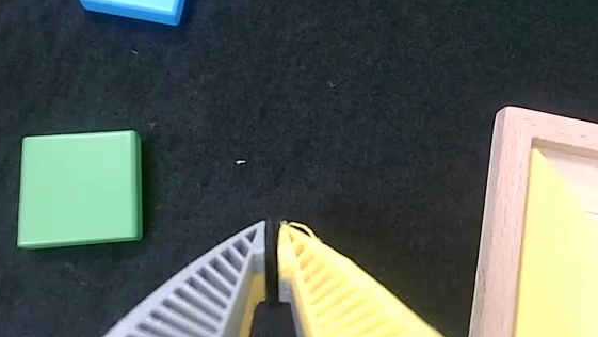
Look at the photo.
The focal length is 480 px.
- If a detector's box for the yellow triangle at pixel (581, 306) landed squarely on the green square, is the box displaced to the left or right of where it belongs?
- left
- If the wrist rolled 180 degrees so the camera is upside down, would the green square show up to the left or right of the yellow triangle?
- right
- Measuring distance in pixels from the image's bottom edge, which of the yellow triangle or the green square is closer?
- the yellow triangle
